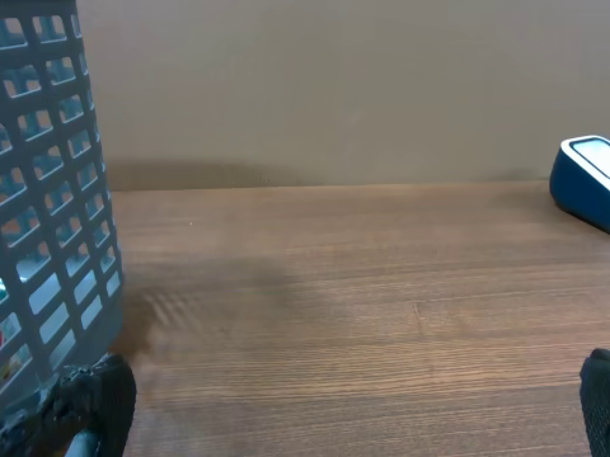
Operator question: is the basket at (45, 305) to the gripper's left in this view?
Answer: yes
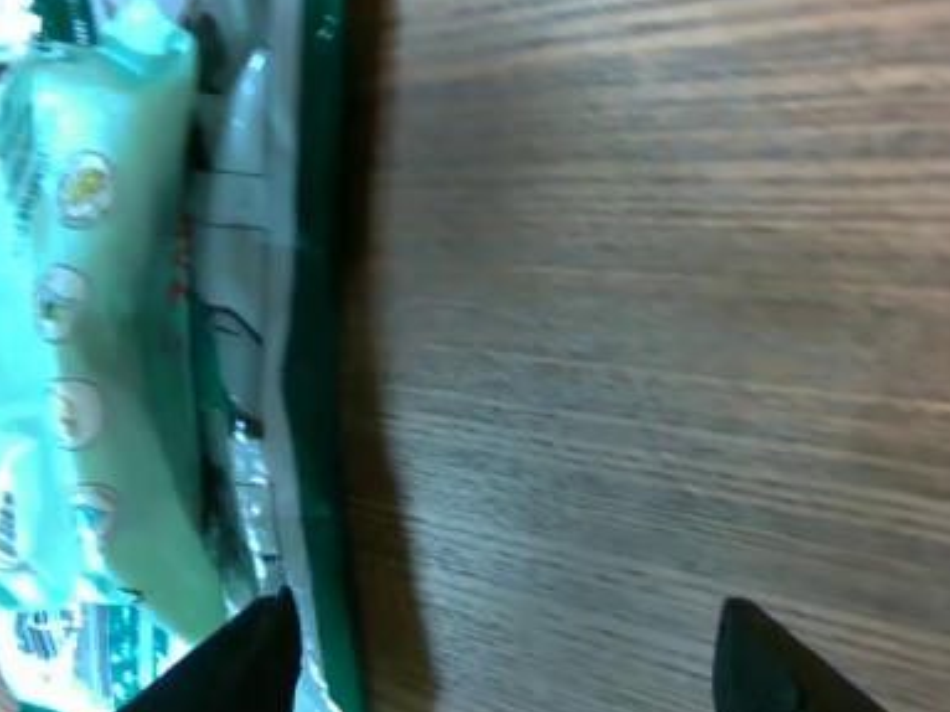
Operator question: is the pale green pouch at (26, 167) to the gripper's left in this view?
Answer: yes
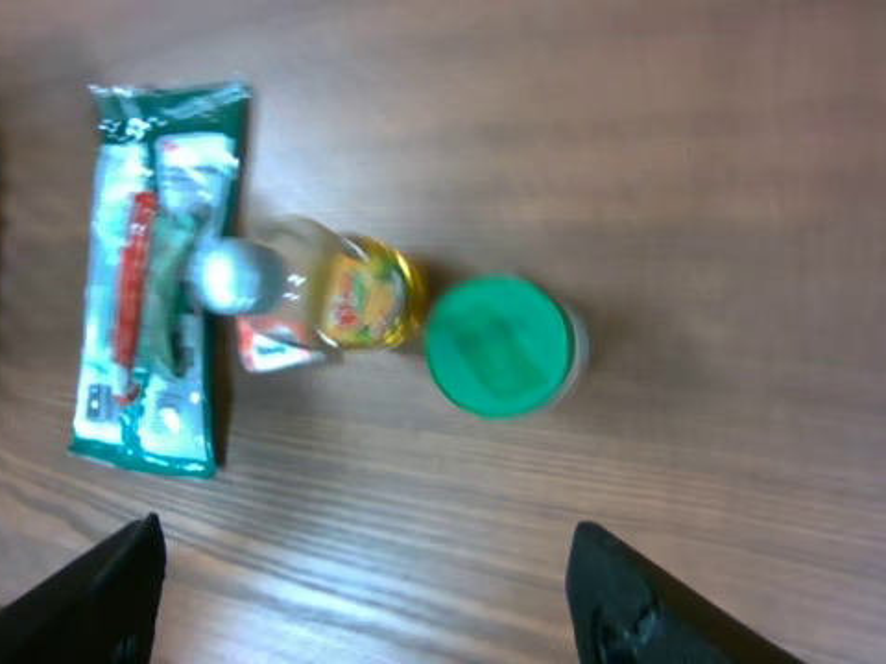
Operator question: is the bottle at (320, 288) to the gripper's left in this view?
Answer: yes
